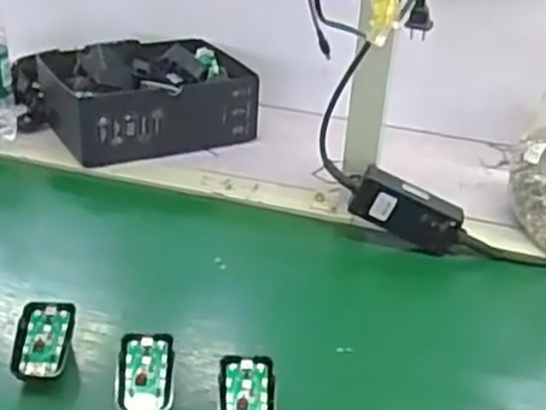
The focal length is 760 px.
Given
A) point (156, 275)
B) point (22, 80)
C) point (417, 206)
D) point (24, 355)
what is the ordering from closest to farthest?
point (24, 355) → point (417, 206) → point (156, 275) → point (22, 80)

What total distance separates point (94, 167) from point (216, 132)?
0.537 feet

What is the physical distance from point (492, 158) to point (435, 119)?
0.151 meters

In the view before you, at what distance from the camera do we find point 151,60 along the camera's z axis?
3.357 feet

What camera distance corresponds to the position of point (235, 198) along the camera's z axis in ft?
2.924

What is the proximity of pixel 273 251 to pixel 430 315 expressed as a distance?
195 millimetres

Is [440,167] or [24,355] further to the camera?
[440,167]

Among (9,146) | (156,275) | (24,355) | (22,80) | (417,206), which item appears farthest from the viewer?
(22,80)

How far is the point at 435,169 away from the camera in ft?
3.283

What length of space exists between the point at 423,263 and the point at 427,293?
0.113 feet

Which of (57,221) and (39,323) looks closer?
(39,323)

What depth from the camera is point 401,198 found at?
2.622 feet

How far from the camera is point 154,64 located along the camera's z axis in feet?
3.327

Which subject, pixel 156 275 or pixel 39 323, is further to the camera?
pixel 156 275

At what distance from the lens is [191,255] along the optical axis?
91.0 centimetres

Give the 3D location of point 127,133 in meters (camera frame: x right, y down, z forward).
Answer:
(-0.178, -0.087, 0.934)

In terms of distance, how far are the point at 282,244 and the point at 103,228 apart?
8.76 inches

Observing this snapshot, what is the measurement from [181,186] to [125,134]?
0.095 metres

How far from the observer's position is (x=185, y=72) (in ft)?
3.339

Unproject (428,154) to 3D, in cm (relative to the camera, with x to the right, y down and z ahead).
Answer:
(21.2, -6.8, 103.5)

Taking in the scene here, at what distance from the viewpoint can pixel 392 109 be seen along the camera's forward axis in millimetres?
1164

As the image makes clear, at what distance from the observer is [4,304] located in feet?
2.305

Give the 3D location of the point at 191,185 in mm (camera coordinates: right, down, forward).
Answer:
(-98, -24, 917)
